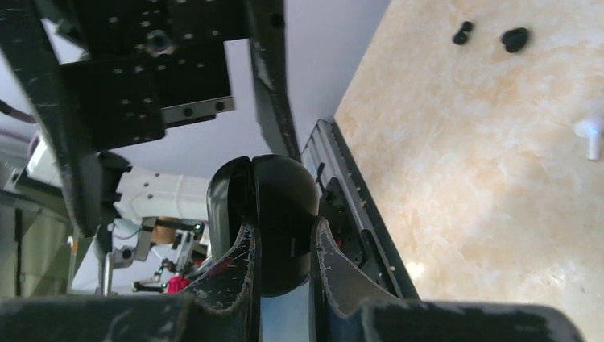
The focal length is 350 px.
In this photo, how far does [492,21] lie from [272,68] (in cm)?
32.1

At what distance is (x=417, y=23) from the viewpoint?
1.702 feet

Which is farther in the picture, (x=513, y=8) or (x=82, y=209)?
(x=513, y=8)

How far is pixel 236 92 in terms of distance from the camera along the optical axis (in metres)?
0.747

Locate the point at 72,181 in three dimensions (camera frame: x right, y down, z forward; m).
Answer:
(-0.092, 0.004, 0.138)

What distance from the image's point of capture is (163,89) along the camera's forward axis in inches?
8.21

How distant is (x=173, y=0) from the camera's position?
0.586 feet

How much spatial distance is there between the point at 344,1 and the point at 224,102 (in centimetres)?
54.7

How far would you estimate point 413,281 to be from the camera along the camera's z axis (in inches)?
15.24

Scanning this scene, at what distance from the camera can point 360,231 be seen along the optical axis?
1.662ft

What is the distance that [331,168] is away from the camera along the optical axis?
2.174ft

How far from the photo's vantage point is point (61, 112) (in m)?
0.145

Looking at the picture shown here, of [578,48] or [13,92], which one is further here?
[13,92]

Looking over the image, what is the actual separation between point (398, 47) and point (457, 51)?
0.148 m

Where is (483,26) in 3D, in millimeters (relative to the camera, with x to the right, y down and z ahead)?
(203, -161, 389)

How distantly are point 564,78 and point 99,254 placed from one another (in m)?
0.799

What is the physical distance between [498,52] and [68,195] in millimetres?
391

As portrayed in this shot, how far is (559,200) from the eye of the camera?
0.862 feet

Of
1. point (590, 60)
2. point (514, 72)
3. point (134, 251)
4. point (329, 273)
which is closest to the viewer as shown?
point (329, 273)

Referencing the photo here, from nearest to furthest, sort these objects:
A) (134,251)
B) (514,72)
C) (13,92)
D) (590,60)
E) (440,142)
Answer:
(590,60), (514,72), (440,142), (13,92), (134,251)

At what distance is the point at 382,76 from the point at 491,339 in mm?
586

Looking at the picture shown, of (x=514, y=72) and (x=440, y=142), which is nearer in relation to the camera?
(x=514, y=72)

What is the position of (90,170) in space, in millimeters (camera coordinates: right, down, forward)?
(-98, 0, 159)
